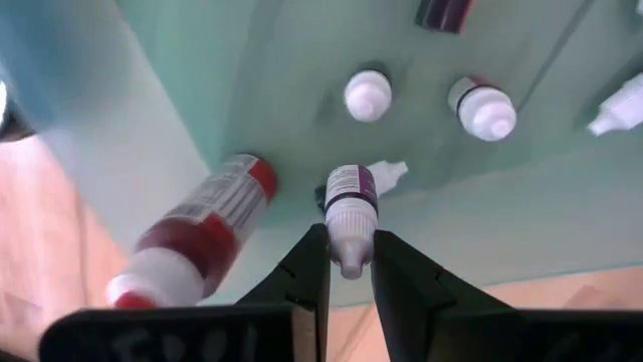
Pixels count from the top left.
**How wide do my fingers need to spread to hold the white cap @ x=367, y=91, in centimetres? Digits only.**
1.7

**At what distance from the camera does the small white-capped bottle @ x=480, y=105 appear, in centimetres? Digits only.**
11.5

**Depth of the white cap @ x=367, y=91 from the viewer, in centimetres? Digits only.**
11.6

